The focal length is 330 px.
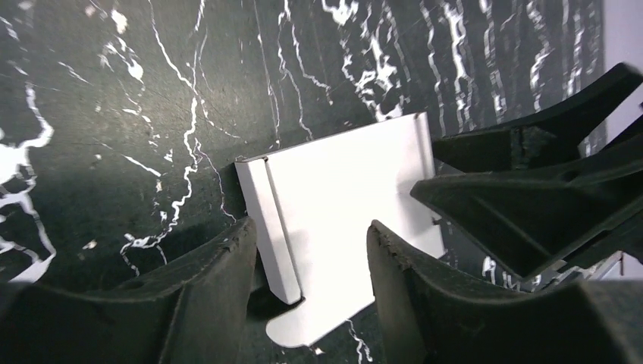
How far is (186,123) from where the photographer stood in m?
0.17

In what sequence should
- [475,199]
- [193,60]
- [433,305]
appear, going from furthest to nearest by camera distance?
1. [475,199]
2. [193,60]
3. [433,305]

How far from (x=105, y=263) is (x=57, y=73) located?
8.4 cm

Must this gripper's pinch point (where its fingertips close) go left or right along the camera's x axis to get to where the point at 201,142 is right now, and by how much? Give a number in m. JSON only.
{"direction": "left", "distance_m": 0.057}

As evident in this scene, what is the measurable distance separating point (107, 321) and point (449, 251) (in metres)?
0.29

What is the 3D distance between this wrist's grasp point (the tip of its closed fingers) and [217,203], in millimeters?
57

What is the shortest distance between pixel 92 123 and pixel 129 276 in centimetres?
7.2

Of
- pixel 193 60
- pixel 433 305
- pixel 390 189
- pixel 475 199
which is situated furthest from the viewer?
pixel 390 189

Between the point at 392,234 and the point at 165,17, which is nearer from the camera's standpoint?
the point at 392,234

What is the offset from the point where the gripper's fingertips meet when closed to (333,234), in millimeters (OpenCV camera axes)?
(12, 10, 37)

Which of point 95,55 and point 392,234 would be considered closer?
point 392,234

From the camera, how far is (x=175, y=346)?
65mm

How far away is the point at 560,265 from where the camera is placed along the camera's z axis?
0.18 metres

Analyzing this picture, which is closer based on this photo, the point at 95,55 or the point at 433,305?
the point at 433,305

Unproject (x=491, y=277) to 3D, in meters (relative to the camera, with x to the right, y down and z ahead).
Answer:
(0.185, 0.097, 0.342)

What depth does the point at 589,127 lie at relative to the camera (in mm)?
197

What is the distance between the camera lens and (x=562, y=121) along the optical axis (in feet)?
0.66

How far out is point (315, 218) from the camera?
0.18 meters

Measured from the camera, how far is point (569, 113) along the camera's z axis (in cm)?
19.7

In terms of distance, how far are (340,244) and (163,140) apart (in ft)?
0.36

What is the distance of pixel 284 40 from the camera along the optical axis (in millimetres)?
194

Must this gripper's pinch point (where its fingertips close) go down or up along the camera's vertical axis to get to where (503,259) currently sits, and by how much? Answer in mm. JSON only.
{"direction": "down", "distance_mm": 25}

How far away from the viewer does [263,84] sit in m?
0.19

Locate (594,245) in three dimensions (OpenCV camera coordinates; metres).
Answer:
(0.144, 0.031, 0.168)

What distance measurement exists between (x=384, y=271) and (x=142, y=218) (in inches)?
4.55

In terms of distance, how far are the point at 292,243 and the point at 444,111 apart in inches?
7.55

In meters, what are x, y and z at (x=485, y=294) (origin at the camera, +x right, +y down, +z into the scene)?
(0.034, 0.022, 0.064)
